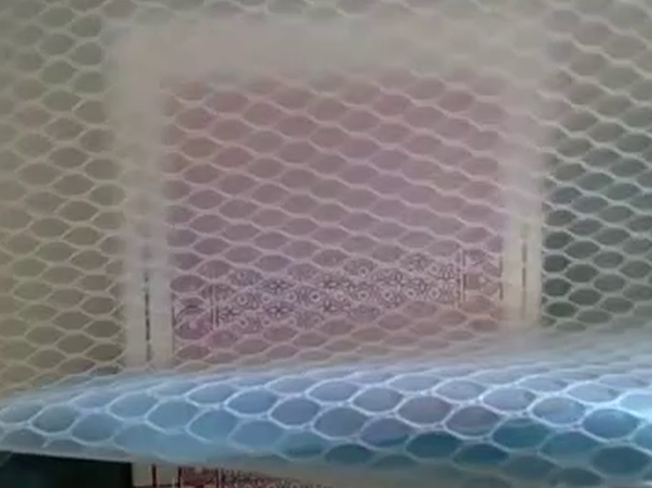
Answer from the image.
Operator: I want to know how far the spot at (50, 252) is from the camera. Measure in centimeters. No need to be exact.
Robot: It's roughly 9 cm from the lens.
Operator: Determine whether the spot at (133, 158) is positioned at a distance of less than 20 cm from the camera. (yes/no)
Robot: Yes
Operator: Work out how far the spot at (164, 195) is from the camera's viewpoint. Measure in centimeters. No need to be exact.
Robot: Looks like 10 cm.
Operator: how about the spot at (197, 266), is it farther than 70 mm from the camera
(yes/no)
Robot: Yes
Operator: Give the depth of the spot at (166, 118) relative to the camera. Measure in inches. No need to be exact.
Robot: Looks like 4 in.
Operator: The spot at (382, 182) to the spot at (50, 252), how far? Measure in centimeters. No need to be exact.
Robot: Approximately 6 cm.
